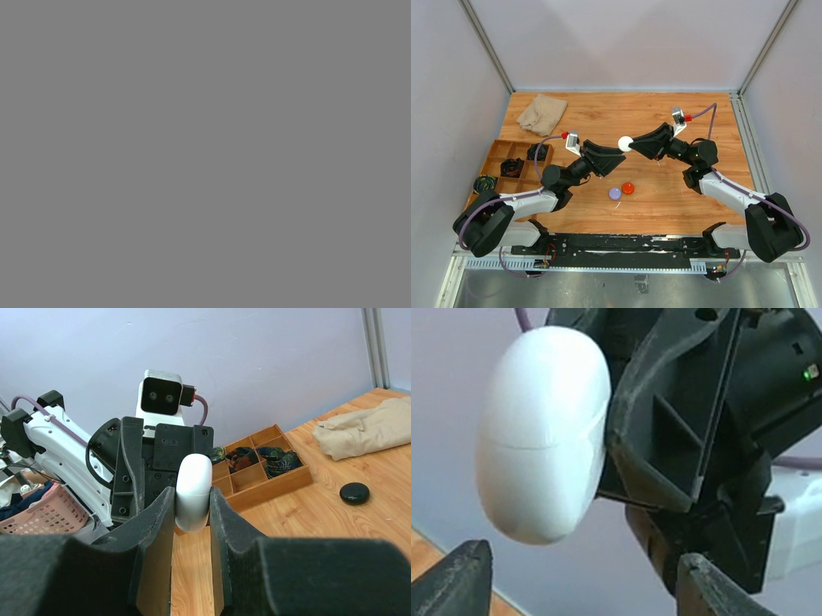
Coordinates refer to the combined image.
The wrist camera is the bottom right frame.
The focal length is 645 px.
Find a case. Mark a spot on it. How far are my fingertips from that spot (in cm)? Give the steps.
Where the fingertips would meet: at (579, 562), depth: about 14.9 cm
Case: at (543, 430), depth: about 12.5 cm
Forward = object depth - fingertip depth = 12.5 - 14.9 = -2.4 cm
Right of the fingertips: about -0.7 cm
Down from the fingertips: about -2.8 cm
Straight-line distance = sqrt(forward^2 + right^2 + down^2) = sqrt((-2.4)^2 + (-0.7)^2 + (-2.8)^2) = 3.8 cm
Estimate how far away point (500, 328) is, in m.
0.755
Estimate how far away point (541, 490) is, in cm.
12.9
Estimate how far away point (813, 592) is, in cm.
78.6
